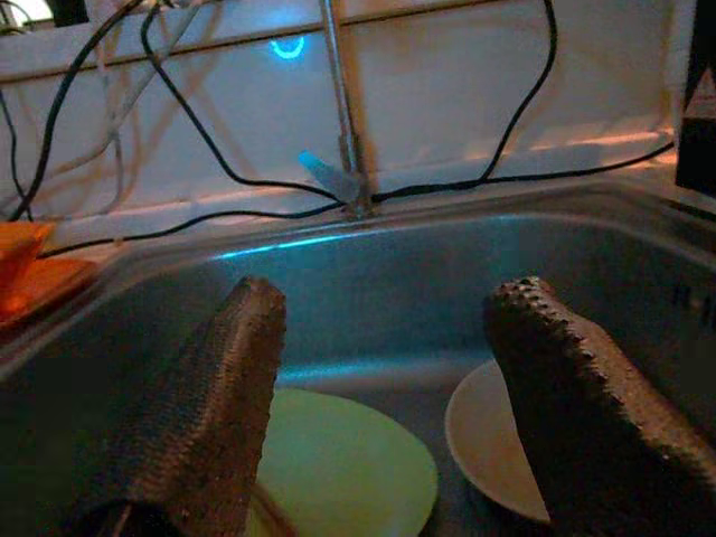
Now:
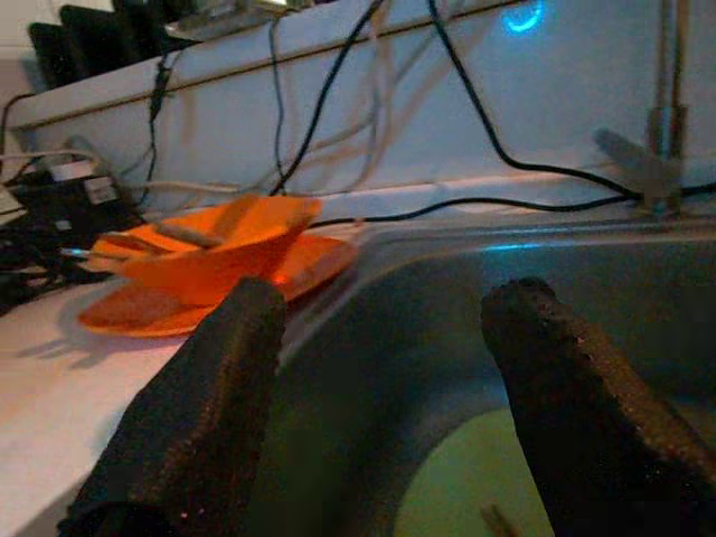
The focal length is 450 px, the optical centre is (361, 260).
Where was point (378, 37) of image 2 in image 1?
[107, 66]
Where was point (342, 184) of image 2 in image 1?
[99, 205]
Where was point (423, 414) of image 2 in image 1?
hidden
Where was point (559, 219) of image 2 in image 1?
[292, 225]
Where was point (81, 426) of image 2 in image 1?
out of view
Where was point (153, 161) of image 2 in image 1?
out of view
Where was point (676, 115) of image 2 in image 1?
[354, 141]
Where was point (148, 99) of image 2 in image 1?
out of view
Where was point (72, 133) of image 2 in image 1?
out of view
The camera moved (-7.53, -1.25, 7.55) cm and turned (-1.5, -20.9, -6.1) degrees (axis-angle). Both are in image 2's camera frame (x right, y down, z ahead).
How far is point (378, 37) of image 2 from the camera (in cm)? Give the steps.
Match in image 1: (107, 66)
Lens distortion: small
Without the rotation = (107, 66) rotated by (1.5, 20.9, 6.1) degrees = (311, 60)
Parallax in x = 311 - 378 = -67 px
Pixels from centre = 311 - 361 = -50 px
Depth = (focal length * move right - pixels from centre * move ahead) / parallax = (450 * (-7.53) - (-50) * 7.55) / (-67) = (-3388.5 - (-377.5)) / (-67) = -3011 / (-67) = 44.9 cm
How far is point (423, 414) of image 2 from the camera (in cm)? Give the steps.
Match in image 1: hidden, so can't triangulate
Depth by eye ~ 40.7 cm
